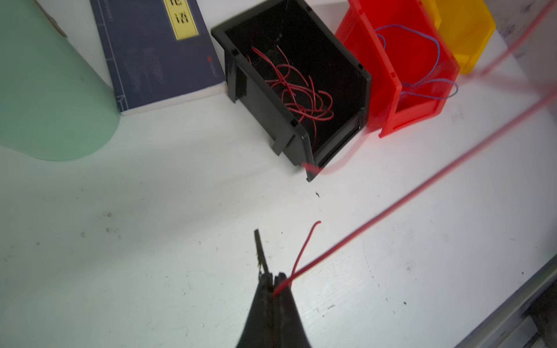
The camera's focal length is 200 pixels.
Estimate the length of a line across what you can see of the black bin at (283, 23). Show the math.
Physical span ~ 18.5 cm
Opposite edges: (236, 16), (347, 142)
Span in the image = sqrt((347 - 236)**2 + (142 - 16)**2) = 168 px
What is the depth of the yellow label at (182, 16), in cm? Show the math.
Physical span ~ 3.0 cm
Opposite edges: (170, 21), (191, 13)
Span in the image = sqrt((191 - 170)**2 + (21 - 13)**2) = 22 px
Distance from the camera = focal length * physical span / span in the image = 200 * 3.0 / 22 = 27.3 cm
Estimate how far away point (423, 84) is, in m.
0.29
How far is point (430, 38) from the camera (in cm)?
27.3
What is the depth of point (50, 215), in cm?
19.7
